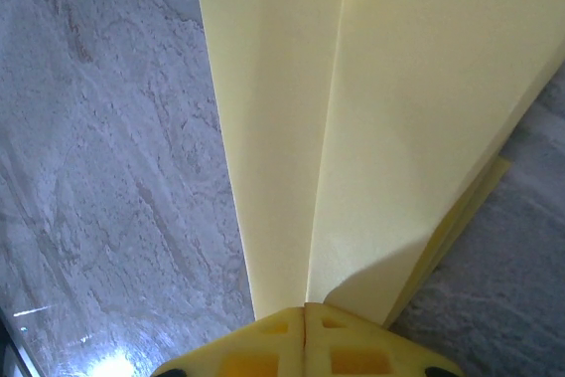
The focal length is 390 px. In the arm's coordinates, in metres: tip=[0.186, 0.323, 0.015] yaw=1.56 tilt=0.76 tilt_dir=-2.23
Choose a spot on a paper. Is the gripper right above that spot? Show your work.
Paper: at (400, 90)
Going straight down, the gripper lands at: (313, 322)
Error right in the picture ≈ 0.025 m
Error up in the picture ≈ 0.053 m
Picture right, in the arm's axes = (cos(yaw), sin(yaw)) = (cos(1.56), sin(1.56)) = (0.011, 1.000)
Picture up, in the arm's axes = (-sin(yaw), cos(yaw)) = (-1.000, 0.011)
Move = error right · picture right + error up · picture up = 0.025 · (0.011, 1.000) + 0.053 · (-1.000, 0.011) = (-0.053, 0.026) m
New position = tip + move = (0.186, 0.323) + (-0.053, 0.026) = (0.133, 0.349) m
Length of the move = √((-0.053)² + 0.026²) = 0.059 m
Lined up (within 0.02 m)? 0.059 ≥ 0.02, so no
